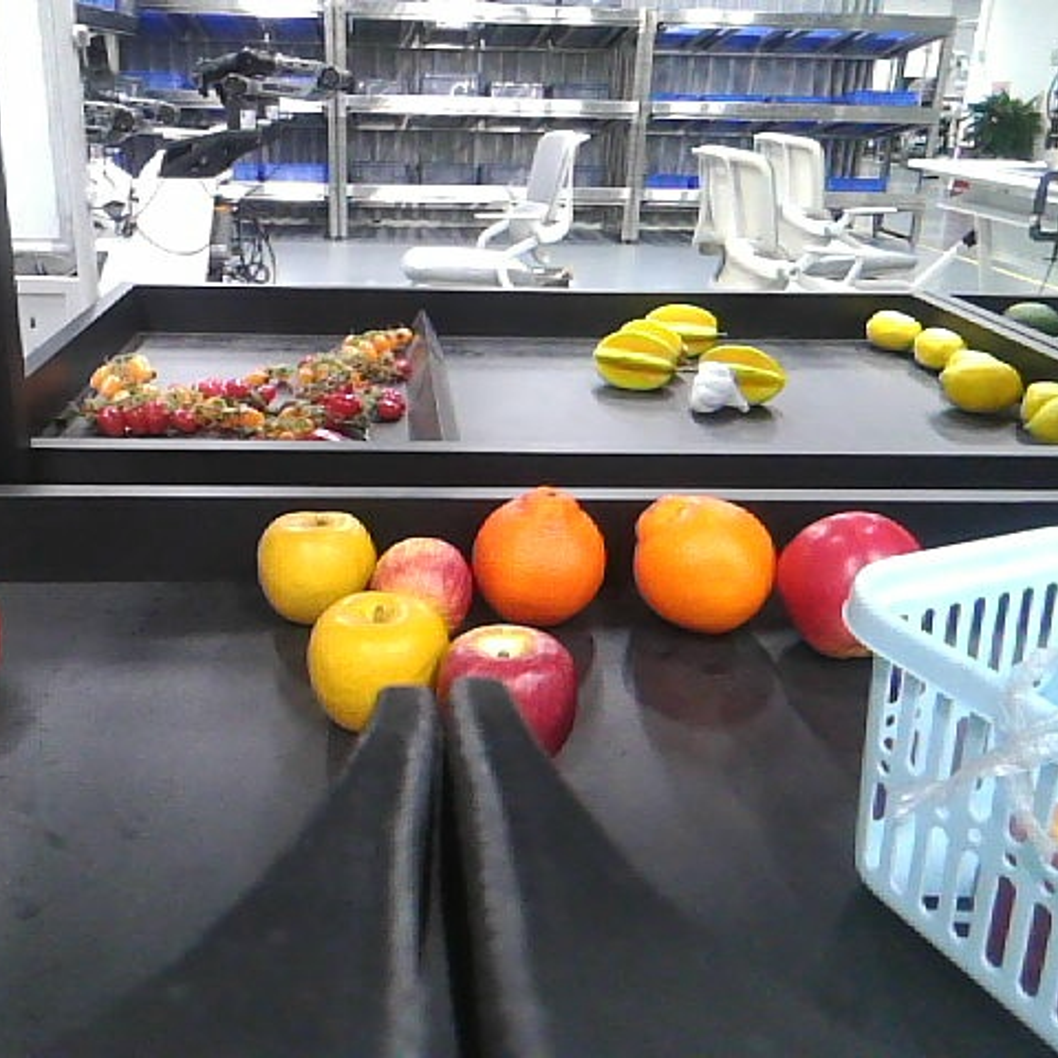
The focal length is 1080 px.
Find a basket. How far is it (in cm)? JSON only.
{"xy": [1028, 871], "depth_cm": 41.9}
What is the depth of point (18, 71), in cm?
137.0
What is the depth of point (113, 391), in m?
1.225
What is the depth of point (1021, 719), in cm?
38.9
